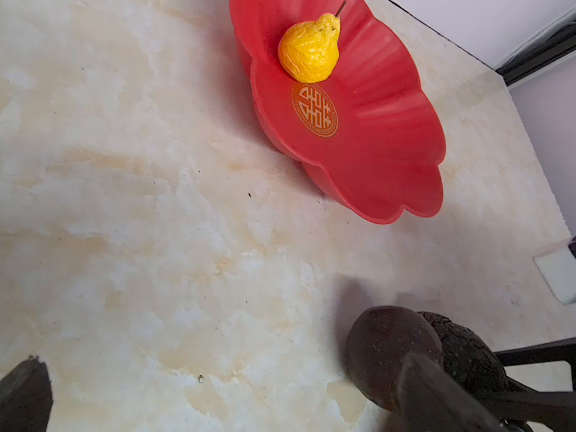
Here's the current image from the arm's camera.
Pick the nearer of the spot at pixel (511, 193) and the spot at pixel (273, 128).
spot at pixel (273, 128)
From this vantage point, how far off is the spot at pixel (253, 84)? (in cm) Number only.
25.1
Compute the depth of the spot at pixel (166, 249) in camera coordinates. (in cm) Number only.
23.1
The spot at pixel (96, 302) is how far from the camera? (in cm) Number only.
19.5
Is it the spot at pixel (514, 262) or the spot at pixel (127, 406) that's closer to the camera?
spot at pixel (127, 406)
